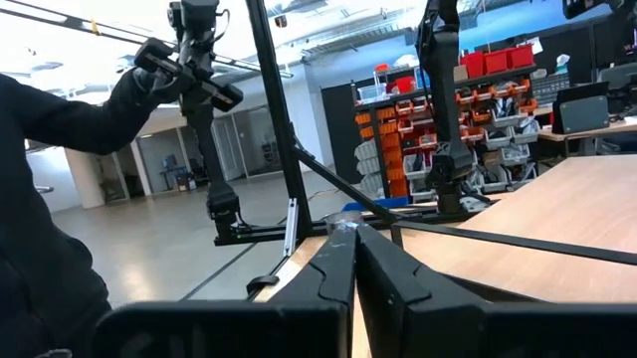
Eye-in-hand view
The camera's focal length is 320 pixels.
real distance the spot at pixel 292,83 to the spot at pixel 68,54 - 10 feet
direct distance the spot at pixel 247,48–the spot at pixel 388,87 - 10 feet
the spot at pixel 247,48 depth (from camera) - 16 feet
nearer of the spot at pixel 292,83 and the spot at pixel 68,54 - the spot at pixel 68,54
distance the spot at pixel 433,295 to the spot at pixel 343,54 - 18 feet
